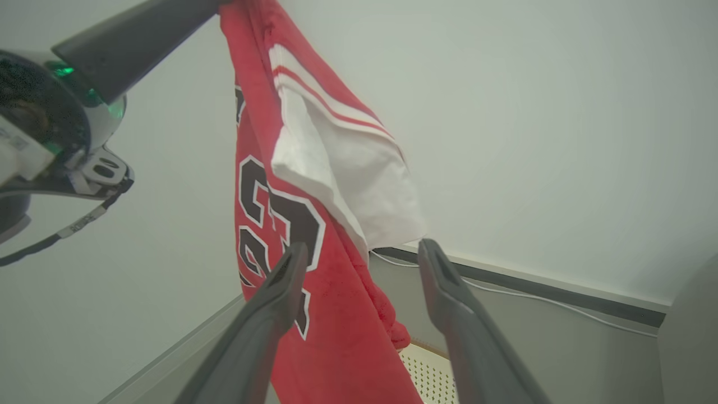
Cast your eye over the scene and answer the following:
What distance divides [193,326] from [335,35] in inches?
34.72

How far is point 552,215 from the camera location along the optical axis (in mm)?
622

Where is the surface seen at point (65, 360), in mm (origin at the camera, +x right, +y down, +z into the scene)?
(-608, 287, 541)

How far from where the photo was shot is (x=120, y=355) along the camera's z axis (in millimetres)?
624

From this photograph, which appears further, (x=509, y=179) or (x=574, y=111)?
(x=509, y=179)

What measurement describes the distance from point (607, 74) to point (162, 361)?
115.2cm

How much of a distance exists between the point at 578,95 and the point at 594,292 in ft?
1.508

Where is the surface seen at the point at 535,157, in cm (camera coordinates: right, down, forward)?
(38.2, -14.2, 58.7)

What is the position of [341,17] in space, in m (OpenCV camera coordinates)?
(-0.040, -0.523, 0.691)

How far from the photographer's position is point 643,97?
44.0 cm

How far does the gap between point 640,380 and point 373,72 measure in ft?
2.988

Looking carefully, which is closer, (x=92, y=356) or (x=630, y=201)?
(x=630, y=201)

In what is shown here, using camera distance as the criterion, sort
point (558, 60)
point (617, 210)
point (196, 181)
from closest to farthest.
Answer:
1. point (558, 60)
2. point (617, 210)
3. point (196, 181)

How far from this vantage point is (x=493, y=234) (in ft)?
2.405

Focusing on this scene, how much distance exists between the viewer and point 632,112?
457mm

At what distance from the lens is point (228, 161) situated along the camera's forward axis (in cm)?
75.8

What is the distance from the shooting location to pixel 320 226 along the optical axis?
133 mm

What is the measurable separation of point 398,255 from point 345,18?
2.196 ft

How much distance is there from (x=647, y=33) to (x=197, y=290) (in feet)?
3.533

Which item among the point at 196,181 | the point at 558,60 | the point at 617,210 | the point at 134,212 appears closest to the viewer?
the point at 558,60

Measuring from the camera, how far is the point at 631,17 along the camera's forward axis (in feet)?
1.321

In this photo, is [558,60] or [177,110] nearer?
[558,60]

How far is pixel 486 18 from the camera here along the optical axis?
1.710 ft
